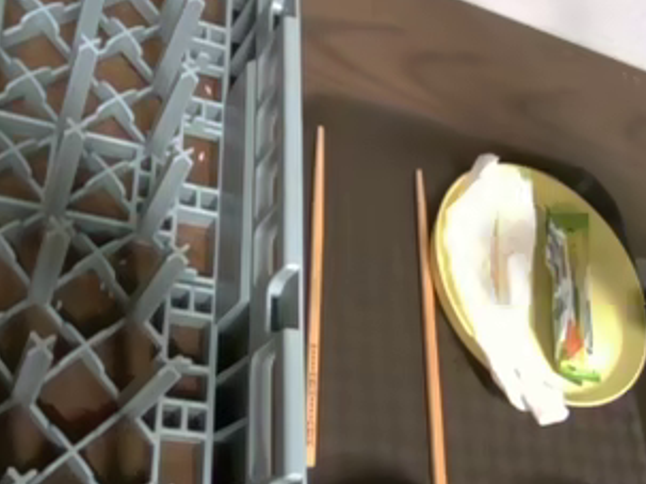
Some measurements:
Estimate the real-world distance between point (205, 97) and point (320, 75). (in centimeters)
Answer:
11.1
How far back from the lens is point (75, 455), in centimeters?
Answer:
31.1
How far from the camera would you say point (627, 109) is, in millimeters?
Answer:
703
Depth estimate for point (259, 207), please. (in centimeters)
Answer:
37.0
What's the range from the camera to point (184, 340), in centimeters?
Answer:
37.4
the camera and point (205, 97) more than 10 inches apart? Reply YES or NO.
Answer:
YES
